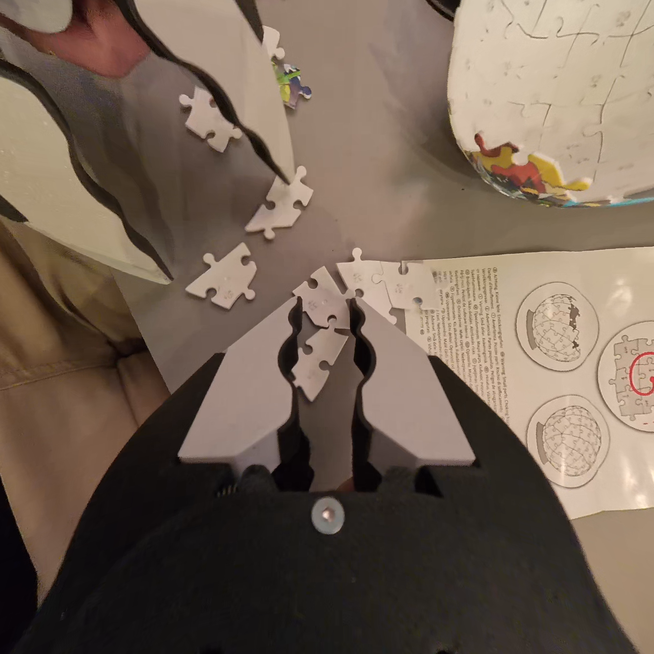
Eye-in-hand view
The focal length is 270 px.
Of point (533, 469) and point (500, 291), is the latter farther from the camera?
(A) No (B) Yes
B
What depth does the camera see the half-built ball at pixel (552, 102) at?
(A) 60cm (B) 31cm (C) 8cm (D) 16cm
D
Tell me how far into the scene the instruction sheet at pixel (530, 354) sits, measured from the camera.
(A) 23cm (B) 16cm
B
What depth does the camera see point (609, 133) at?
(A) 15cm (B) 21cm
A
